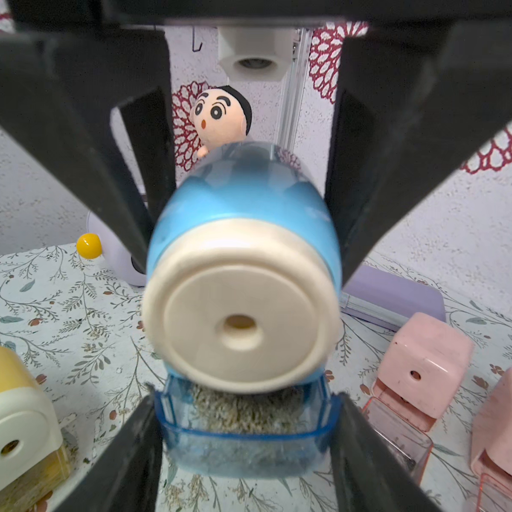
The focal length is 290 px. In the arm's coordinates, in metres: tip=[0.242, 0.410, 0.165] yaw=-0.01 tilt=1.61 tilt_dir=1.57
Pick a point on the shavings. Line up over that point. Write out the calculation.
Shavings: pixel (239, 408)
Where the gripper would land: (248, 414)
Gap right in the image ≈ -0.003 m
Gap up in the image ≈ -0.008 m (measured in the arm's xy plane; from this camera angle, the point appears above the landing spot)
Image right, in the arm's axes = (cos(yaw), sin(yaw)) = (cos(-0.01), sin(-0.01)) = (1.000, -0.010)
Image up, in the arm's axes = (-sin(yaw), cos(yaw)) = (0.010, 1.000)
Move = gap right · image right + gap up · image up = -0.003 · (1.000, -0.010) + (-0.008) · (0.010, 1.000) = (-0.003, -0.008) m
Target = tip + move = (0.242, 0.410) + (-0.003, -0.008) = (0.239, 0.402) m
Distance to move = √((-0.003)² + (-0.008)²) = 0.009 m
Lined up to begin with (within 0.02 m)? 0.009 < 0.02, so yes
